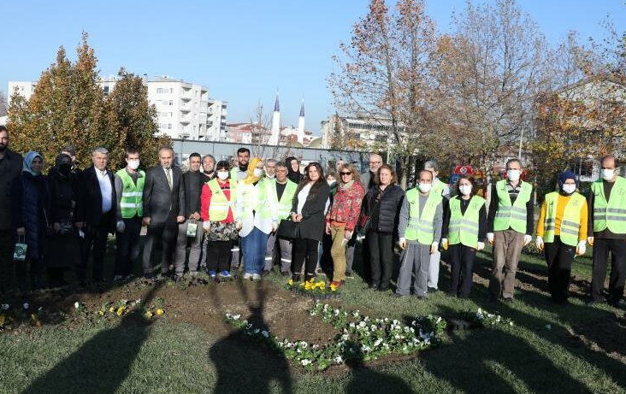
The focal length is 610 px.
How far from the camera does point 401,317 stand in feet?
25.7

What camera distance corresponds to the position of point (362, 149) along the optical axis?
32.1 m

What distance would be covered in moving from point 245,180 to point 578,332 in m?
5.22

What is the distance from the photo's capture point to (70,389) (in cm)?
487

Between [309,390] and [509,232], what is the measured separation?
499 cm

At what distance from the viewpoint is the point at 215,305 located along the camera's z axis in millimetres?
7705

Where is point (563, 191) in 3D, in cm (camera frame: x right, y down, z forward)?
(375, -8, 921)

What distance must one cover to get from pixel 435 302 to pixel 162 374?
4595mm

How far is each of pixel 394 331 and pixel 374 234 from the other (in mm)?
2947

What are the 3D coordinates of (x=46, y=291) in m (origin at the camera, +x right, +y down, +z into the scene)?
(-3.26, 1.16, 7.36)

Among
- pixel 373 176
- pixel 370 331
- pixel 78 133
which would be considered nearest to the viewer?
pixel 370 331

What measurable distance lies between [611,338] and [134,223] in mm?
6710

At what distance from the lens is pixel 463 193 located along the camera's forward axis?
939cm

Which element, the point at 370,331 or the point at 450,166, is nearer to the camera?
the point at 370,331

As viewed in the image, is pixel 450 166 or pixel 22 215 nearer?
pixel 22 215

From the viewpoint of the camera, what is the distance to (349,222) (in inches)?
380

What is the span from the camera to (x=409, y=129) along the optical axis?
28.0 metres

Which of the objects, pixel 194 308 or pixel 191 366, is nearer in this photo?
pixel 191 366

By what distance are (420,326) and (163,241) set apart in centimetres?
451

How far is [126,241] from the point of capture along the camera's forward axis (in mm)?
9271

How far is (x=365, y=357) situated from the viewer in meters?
6.28

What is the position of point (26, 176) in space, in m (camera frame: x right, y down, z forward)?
(-3.85, -0.28, 8.03)

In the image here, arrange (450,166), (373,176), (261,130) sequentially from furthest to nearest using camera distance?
1. (261,130)
2. (450,166)
3. (373,176)
